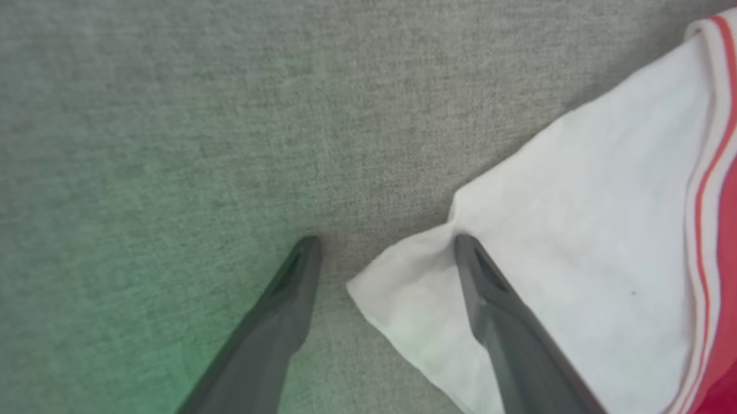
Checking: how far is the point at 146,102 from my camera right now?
I'd estimate 6.8 cm.
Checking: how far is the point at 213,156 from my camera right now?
I'd estimate 7.3 cm.
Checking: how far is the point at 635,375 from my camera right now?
I'd estimate 12.2 cm.
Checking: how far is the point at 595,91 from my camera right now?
I'd estimate 8.5 cm.
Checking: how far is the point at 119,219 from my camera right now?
I'd estimate 7.4 cm.
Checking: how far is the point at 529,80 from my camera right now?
I'd estimate 8.1 cm.
